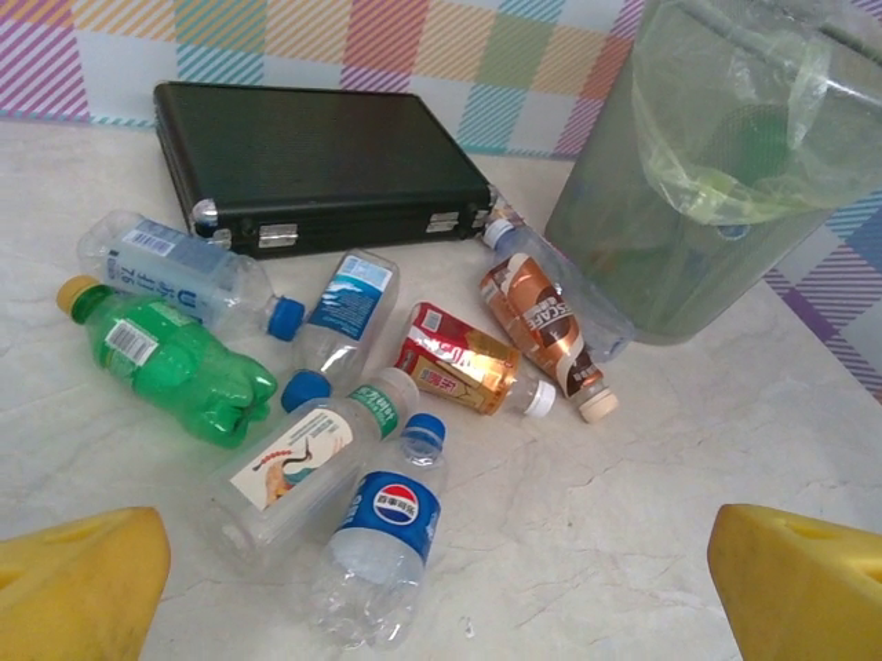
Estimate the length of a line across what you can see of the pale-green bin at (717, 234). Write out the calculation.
Physical size ≈ 22.5 cm
Edges: (638, 36), (800, 240)
Size in the image = √((800 - 638)² + (240 - 36)²) = 260 px
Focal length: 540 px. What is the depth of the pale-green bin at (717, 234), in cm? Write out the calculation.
Depth = focal length · physical size / size in the image = 540 · 22.5 / 260 = 46.7 cm
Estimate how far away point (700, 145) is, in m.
0.412
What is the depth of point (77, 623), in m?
0.071
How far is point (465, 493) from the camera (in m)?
0.397
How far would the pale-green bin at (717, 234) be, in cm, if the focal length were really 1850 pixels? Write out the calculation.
Depth = focal length · physical size / size in the image = 1850 · 22.5 / 260 = 160.1 cm
